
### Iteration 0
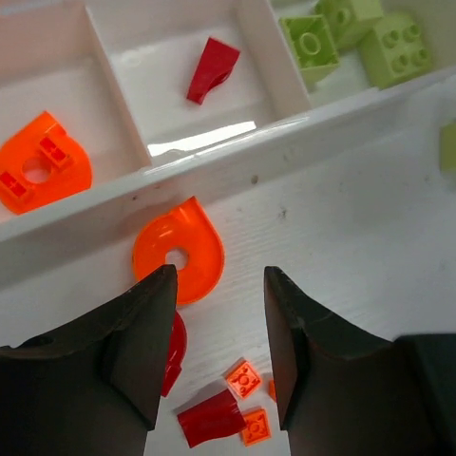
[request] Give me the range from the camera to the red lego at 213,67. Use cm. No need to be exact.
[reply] 20 cm
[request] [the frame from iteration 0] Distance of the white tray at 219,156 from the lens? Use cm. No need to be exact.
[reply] 15 cm

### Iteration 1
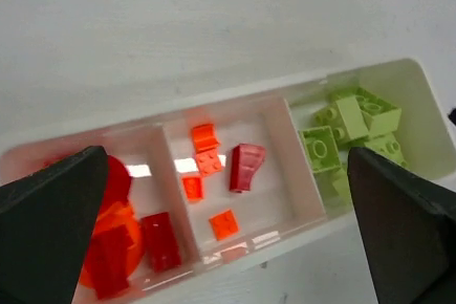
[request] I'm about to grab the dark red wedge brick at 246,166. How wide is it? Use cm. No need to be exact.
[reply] 2 cm
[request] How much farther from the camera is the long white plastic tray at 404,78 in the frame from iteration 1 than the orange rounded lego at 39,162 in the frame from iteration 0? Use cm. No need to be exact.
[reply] 15 cm
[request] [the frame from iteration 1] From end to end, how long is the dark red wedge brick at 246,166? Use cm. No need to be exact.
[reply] 3 cm
